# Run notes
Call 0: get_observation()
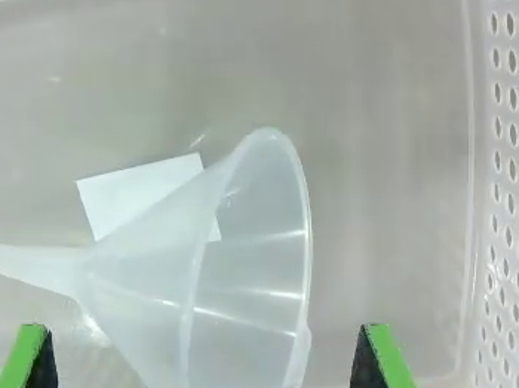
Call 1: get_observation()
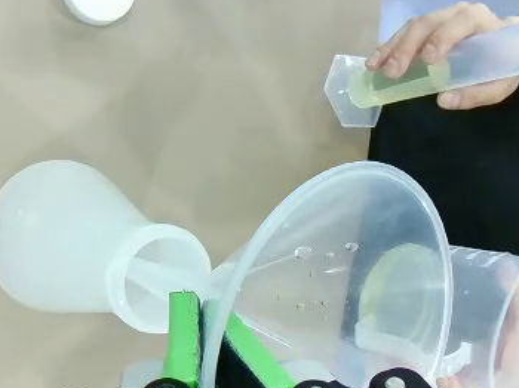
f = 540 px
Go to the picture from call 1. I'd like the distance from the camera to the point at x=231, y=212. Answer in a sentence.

The range from the camera to the point at x=231, y=212 is 44.5 cm.

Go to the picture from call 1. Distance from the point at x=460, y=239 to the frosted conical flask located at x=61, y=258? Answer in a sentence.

The Euclidean distance from the frosted conical flask located at x=61, y=258 to the point at x=460, y=239 measures 38.6 cm.

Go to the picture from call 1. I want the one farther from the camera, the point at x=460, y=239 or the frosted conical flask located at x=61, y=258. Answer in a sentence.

Between the point at x=460, y=239 and the frosted conical flask located at x=61, y=258, the object deeper in the scene is the point at x=460, y=239.

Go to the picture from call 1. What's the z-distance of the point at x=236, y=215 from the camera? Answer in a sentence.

Relative to the camera, the point at x=236, y=215 sits at a depth of 44.8 cm.

